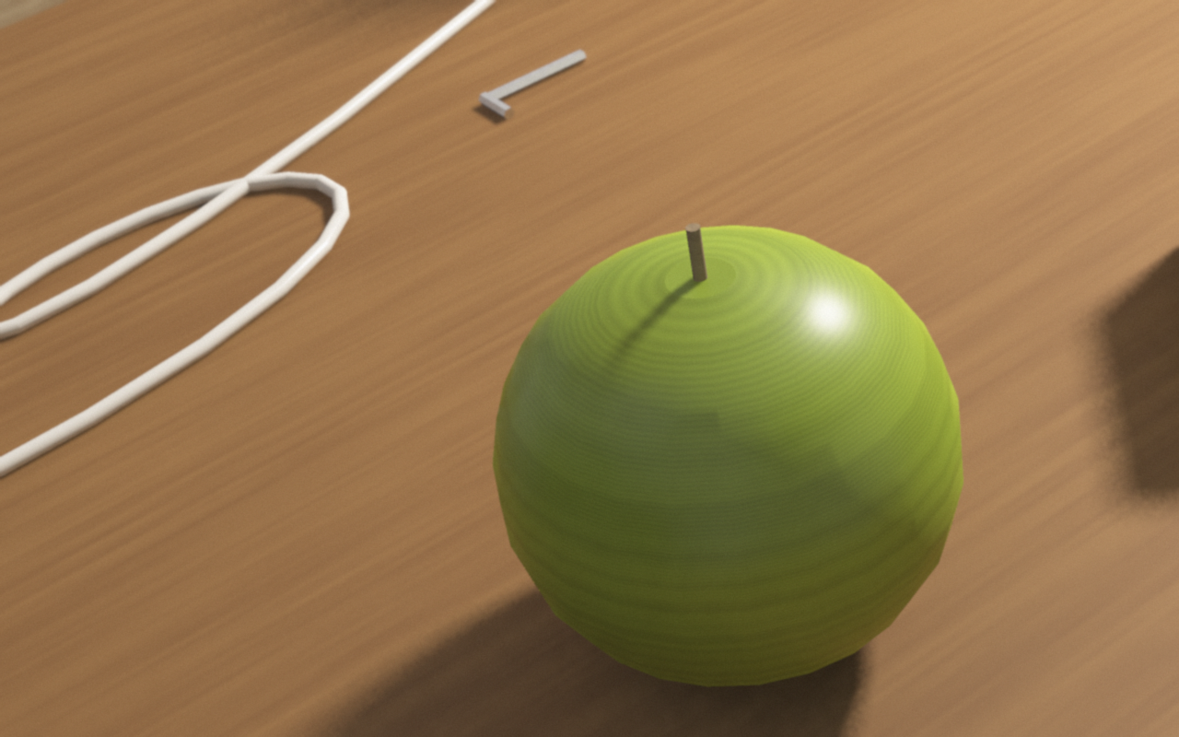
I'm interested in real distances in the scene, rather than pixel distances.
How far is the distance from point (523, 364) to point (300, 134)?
0.237 m

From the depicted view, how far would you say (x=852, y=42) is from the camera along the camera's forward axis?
1.830 feet

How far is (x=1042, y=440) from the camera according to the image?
410 millimetres

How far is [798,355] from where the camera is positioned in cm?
32.5

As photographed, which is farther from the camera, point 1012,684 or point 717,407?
point 1012,684

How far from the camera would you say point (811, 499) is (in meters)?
0.321

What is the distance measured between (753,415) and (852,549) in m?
0.028

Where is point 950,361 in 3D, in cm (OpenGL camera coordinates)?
(7.9, 0.2, -43.6)

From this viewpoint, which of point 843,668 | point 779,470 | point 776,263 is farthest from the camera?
point 843,668

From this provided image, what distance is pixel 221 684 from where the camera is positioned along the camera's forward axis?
1.279 feet

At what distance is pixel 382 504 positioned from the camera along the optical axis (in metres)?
0.427

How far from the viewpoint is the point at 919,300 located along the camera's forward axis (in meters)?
0.455

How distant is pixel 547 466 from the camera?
0.334 m

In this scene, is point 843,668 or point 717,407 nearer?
point 717,407

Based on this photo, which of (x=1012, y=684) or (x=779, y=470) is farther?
(x=1012, y=684)

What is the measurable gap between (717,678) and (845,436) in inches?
2.02

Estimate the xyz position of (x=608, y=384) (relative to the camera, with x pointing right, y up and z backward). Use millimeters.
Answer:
(3, -3, -329)

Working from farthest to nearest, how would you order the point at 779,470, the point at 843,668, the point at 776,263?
the point at 843,668 > the point at 776,263 > the point at 779,470

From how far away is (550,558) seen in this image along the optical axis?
1.111ft

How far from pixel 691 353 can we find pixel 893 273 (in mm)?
152

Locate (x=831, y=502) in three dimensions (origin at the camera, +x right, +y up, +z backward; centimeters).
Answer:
(3.9, -2.2, -32.2)

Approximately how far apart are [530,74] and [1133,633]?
268mm

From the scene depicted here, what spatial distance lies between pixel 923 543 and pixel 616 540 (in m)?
0.053
